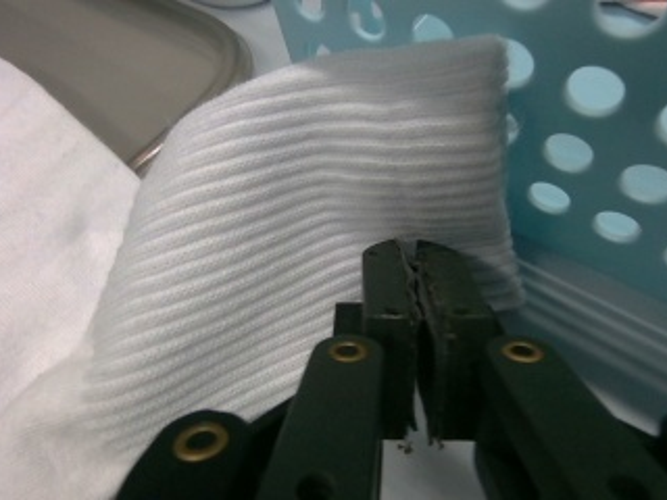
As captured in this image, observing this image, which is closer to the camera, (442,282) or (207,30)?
(442,282)

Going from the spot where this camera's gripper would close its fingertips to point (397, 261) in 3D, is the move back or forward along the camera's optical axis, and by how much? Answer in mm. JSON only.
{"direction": "back", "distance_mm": 23}

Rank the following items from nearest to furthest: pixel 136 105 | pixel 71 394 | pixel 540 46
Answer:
pixel 540 46 → pixel 71 394 → pixel 136 105

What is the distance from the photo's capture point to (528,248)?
115 mm

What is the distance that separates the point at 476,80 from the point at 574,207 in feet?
0.13

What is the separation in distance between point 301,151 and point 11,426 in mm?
77

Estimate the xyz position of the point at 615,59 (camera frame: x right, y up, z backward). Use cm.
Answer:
(4.2, 2.9, -6.4)

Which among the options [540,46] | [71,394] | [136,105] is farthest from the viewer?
[136,105]

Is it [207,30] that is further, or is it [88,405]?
[207,30]

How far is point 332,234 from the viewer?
0.298 ft

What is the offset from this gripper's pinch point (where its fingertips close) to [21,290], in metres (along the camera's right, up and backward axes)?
(-0.103, -0.003, -0.019)

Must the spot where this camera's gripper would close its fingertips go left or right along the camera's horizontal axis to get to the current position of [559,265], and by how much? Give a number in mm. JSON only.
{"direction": "right", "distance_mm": 41}

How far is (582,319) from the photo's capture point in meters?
0.10

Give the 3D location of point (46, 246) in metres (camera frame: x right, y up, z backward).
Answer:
(-0.082, 0.001, -0.135)

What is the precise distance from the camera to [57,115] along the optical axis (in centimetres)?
15.8

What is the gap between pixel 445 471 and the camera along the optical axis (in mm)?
84

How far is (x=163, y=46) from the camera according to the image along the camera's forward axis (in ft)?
0.59

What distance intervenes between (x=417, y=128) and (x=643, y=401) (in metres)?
0.08

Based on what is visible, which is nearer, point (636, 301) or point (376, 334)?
point (376, 334)

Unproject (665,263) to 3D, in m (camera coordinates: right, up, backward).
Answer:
(0.071, -0.003, -0.090)

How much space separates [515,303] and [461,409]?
1.36 inches

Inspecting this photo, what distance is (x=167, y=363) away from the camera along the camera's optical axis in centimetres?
8.7

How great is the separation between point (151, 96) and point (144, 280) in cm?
10.5

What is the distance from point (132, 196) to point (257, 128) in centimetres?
7.3

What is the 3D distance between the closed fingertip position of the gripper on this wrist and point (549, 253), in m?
0.04

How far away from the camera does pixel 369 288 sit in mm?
81

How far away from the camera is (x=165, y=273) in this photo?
0.09 meters
